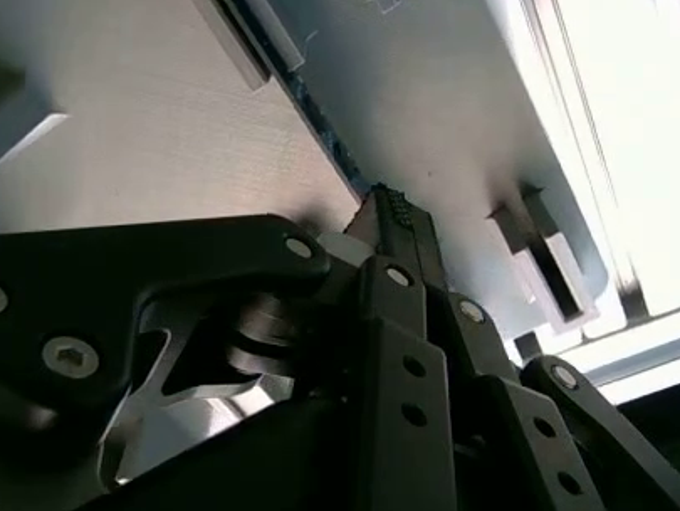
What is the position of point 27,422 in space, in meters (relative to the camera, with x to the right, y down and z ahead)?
(-0.034, 0.018, 0.071)

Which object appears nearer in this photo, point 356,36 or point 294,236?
point 294,236

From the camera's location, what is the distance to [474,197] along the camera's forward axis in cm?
20.3

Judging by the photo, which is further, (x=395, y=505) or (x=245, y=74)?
(x=245, y=74)

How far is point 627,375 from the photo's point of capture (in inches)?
9.83

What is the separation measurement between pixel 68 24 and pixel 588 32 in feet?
0.460

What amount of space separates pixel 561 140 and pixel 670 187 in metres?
0.041

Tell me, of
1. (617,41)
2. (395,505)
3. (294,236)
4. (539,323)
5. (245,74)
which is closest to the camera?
(395,505)

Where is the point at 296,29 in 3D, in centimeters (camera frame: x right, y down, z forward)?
(-1.1, -5.5, 16.3)

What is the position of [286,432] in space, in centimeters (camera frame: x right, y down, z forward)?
(-0.7, 2.2, 8.2)

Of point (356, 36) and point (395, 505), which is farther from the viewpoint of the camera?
point (356, 36)

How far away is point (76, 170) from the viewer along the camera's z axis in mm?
197

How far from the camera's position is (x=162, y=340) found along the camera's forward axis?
0.327 feet

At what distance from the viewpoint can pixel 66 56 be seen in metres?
0.180

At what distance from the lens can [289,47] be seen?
156 millimetres

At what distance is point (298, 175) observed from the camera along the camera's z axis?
0.653 ft

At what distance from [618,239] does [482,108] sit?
0.226 feet

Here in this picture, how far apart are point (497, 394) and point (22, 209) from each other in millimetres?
162

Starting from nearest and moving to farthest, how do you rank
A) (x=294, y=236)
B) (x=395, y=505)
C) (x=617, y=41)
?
(x=395, y=505) < (x=294, y=236) < (x=617, y=41)

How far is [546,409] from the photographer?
3.98 inches

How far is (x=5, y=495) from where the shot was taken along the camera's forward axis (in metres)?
0.070

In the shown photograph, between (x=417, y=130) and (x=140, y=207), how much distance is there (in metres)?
0.086
